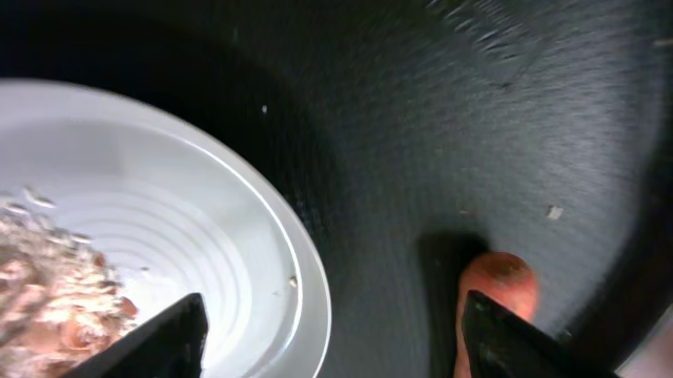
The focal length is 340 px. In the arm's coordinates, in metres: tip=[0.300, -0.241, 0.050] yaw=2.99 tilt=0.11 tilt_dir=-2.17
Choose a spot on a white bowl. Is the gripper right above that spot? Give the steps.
White bowl: pixel (187, 219)
Spot straight below the gripper: (330, 220)
Error right in the picture ≈ -0.060 m
Error up in the picture ≈ 0.002 m
Picture right, in the arm's axes = (cos(yaw), sin(yaw)) = (cos(2.99), sin(2.99)) = (-0.989, 0.151)
Picture up, in the arm's axes = (-sin(yaw), cos(yaw)) = (-0.151, -0.989)
Move = error right * picture right + error up * picture up = -0.060 * (-0.989, 0.151) + 0.002 * (-0.151, -0.989) = (0.059, -0.011) m
Target = tip + move = (0.300, -0.241) + (0.059, -0.011) = (0.359, -0.252) m
Distance to move = sqrt(0.059^2 + (-0.011)^2) = 0.060 m
Lined up (within 0.02 m)? 0.060 >= 0.02, so no
